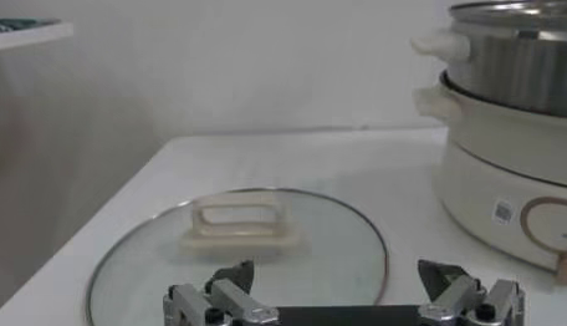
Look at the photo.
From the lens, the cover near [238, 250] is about 41.8 centimeters away.
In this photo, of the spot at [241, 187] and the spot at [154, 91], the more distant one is the spot at [154, 91].
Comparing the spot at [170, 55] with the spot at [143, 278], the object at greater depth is the spot at [170, 55].
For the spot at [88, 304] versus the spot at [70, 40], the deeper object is the spot at [70, 40].
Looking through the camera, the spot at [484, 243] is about 39.8 centimeters away.
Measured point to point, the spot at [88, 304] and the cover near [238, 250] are 13.8 centimeters apart.
